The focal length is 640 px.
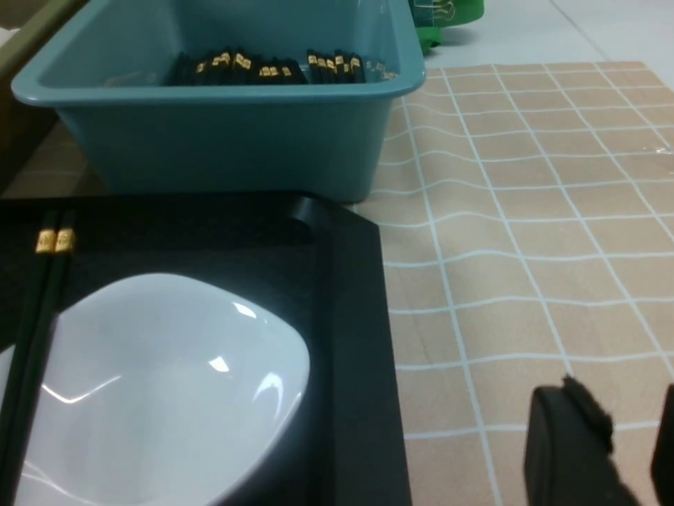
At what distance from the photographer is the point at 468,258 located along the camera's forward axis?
0.365 meters

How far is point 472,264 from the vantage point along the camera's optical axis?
360mm

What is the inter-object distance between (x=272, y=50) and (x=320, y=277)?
0.334m

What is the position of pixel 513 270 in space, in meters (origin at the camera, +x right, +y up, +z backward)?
(0.100, -0.010, -0.355)

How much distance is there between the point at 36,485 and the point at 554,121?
0.430 meters

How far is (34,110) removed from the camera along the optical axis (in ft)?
1.500

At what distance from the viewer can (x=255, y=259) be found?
1.214 feet

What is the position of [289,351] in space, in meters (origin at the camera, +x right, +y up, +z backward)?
(-0.020, -0.042, -0.271)

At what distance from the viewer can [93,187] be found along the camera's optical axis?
1.457 feet

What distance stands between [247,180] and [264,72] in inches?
7.86

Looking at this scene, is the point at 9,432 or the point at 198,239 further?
the point at 198,239

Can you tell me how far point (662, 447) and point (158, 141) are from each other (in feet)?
1.076

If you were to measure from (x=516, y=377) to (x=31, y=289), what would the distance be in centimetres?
24.2

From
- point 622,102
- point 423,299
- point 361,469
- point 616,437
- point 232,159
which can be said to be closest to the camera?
point 361,469

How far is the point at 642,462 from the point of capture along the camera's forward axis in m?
0.253

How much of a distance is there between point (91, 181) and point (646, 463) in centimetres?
37.9

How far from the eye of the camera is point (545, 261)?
1.185 feet

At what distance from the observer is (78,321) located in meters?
0.292

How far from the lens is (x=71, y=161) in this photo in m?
0.471

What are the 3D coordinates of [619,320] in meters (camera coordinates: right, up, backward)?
(0.146, -0.035, -0.320)

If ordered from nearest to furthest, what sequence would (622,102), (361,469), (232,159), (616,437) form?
(361,469) < (616,437) < (232,159) < (622,102)

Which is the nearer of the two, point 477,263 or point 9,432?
point 9,432
